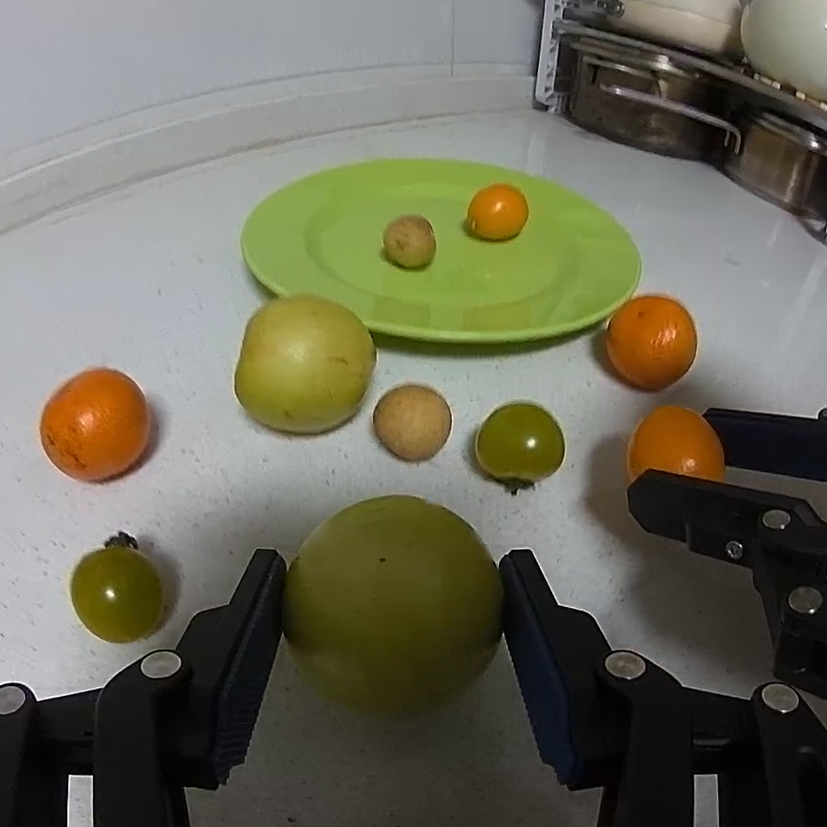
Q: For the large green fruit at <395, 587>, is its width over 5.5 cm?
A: No
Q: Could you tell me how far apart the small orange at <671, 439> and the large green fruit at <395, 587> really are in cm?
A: 9.7 cm
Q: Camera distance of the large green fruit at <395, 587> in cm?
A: 9.4 cm
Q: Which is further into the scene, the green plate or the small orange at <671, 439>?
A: The green plate
